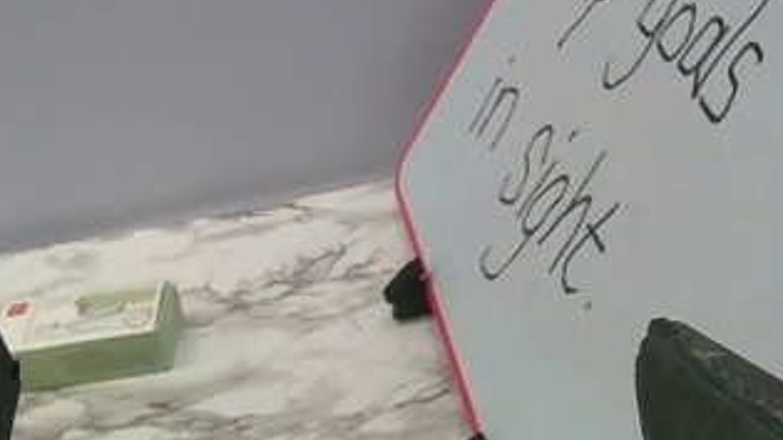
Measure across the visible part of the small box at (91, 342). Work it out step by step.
Actual size ~ 5.4 cm
Edge pixels: (85, 294), (96, 381)
Apparent size = sqrt((96 - 85)**2 + (381 - 294)**2) = 88 px
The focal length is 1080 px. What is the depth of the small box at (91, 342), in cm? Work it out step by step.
Distance = focal length * actual size / apparent size = 1080 * 5.4 / 88 = 66.3 cm
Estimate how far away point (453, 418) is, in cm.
57.7
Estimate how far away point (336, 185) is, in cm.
81.0
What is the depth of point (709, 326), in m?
0.401
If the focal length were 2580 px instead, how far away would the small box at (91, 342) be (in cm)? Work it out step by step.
Distance = focal length * actual size / apparent size = 2580 * 5.4 / 88 = 158.3 cm
